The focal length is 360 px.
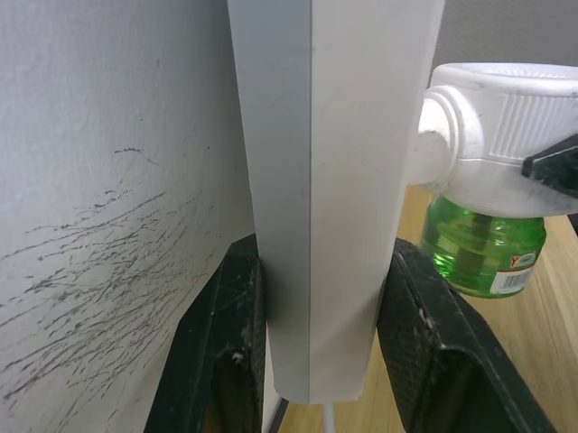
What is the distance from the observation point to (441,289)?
0.067 m

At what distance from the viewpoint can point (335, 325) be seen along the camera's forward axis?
0.271 feet

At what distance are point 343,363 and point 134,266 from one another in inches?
2.30

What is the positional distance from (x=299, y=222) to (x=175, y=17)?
52mm

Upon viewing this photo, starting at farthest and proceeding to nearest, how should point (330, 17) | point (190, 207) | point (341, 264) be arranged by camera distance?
1. point (190, 207)
2. point (341, 264)
3. point (330, 17)

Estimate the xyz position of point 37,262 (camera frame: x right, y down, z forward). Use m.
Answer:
(-0.045, 0.009, 0.065)

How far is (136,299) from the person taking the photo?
0.297 feet

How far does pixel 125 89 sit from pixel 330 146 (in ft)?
0.141

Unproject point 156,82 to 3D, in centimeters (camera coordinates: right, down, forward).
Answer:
(-2.8, -2.9, 7.7)

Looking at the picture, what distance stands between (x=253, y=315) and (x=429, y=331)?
0.101 feet

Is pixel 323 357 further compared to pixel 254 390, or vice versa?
pixel 323 357

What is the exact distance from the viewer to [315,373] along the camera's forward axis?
3.73 inches

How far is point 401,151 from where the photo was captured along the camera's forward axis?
61 millimetres

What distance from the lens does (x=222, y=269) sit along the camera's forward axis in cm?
7.6

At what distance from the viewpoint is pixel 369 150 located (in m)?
0.060

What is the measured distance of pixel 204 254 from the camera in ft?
0.377

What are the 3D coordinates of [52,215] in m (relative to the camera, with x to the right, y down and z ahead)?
(-0.043, 0.000, 0.065)

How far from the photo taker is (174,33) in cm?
7.8

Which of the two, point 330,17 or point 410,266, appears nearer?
point 330,17

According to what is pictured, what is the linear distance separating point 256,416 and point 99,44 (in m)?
0.075

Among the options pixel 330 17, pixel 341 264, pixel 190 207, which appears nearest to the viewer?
pixel 330 17

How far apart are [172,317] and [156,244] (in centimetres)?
2.8

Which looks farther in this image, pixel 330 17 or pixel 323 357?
pixel 323 357
